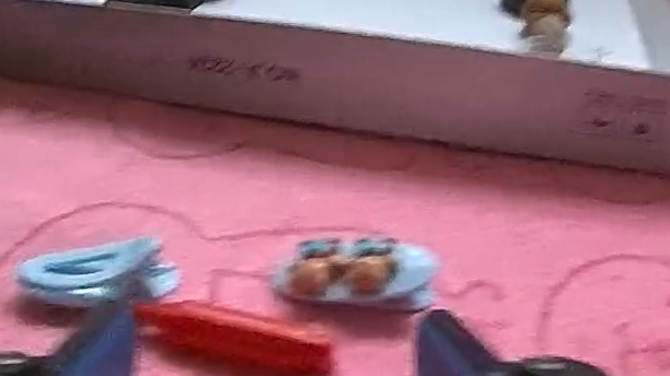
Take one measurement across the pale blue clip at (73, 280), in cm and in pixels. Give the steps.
True span ≈ 3.8 cm
Edge pixels: (19, 289), (171, 264)
Span in the image = √((171 - 19)² + (289 - 264)²) = 154 px
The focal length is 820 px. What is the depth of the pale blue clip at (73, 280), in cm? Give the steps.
Distance = focal length × true span / span in the image = 820 × 3.8 / 154 = 20.2 cm
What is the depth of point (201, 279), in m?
0.204
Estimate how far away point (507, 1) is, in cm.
36.3
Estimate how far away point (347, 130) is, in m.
0.267
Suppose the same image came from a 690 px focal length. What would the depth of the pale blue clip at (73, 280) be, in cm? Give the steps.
Distance = focal length × true span / span in the image = 690 × 3.8 / 154 = 17.0 cm
